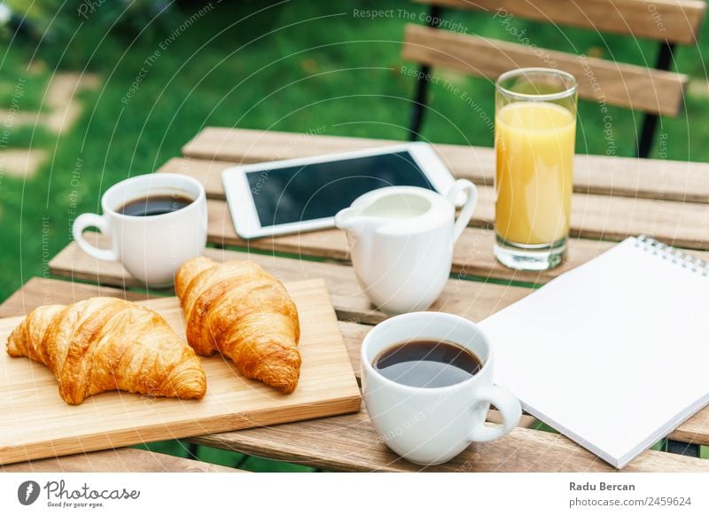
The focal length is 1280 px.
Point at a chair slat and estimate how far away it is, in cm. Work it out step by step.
Location: (524, 56)
Edge pixels: (404, 40), (683, 93)
Size in the image = √((683 - 404)² + (93 - 40)²) = 284 px
Physical size ≈ 28.9 cm
Distance from the camera = focal length × physical size / size in the image = 1280 × 28.9 / 284 = 130.3 cm
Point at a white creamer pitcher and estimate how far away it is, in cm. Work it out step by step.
Location: (404, 243)
Edge pixels: (369, 298), (459, 179)
Size in the image = √((459 - 369)² + (298 - 179)²) = 149 px
Physical size ≈ 10.5 cm
Distance from the camera = focal length × physical size / size in the image = 1280 × 10.5 / 149 = 90.2 cm
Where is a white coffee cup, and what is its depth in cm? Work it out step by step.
Location: (440, 406)
Edge pixels: (377, 324), (479, 441)
Size in the image = √((479 - 377)² + (441 - 324)²) = 155 px
Physical size ≈ 9.3 cm
Distance from the camera = focal length × physical size / size in the image = 1280 × 9.3 / 155 = 76.8 cm
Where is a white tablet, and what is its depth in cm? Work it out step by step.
Location: (323, 185)
Edge pixels: (229, 207), (441, 162)
Size in the image = √((441 - 229)² + (207 - 162)²) = 217 px
Physical size ≈ 18.2 cm
Distance from the camera = focal length × physical size / size in the image = 1280 × 18.2 / 217 = 107.4 cm
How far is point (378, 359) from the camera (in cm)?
79.9
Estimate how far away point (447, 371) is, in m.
0.788
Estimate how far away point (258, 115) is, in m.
1.769
